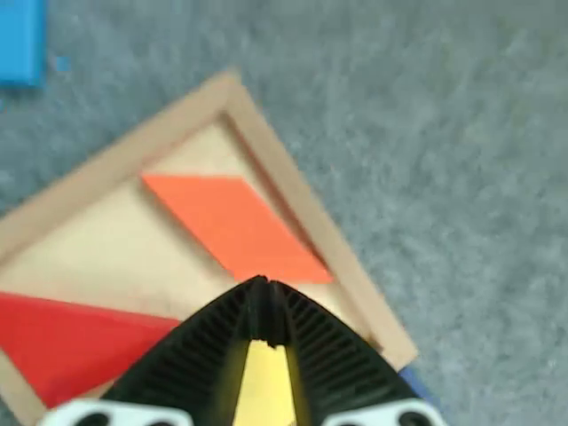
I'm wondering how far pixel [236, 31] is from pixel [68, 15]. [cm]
~5.8 centimetres
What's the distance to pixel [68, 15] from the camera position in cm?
Roughly 13.9 centimetres from the viewpoint.
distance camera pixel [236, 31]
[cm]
Maybe 14.7 centimetres.
